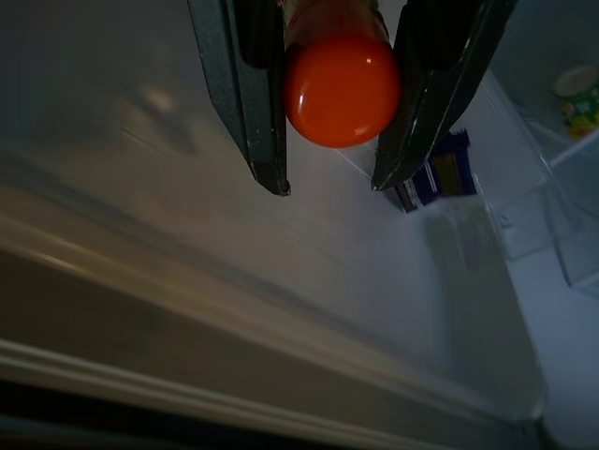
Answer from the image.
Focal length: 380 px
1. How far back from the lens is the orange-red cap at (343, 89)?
The range from the camera to the orange-red cap at (343, 89) is 0.076 meters.
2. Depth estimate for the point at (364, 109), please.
From the viewpoint of this photo, the point at (364, 109) is 0.078 meters away.
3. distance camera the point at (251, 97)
The distance from the camera to the point at (251, 97) is 0.072 meters.
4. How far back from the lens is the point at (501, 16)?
The image puts the point at (501, 16) at a depth of 0.062 meters.
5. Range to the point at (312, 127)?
The z-distance from the camera to the point at (312, 127) is 0.081 meters.
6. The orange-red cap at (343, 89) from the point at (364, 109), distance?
The distance of the orange-red cap at (343, 89) from the point at (364, 109) is about 0.006 meters.
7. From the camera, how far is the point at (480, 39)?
The image puts the point at (480, 39) at a depth of 0.064 meters.
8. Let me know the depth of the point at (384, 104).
From where the picture was taken, the point at (384, 104) is about 0.078 meters away.
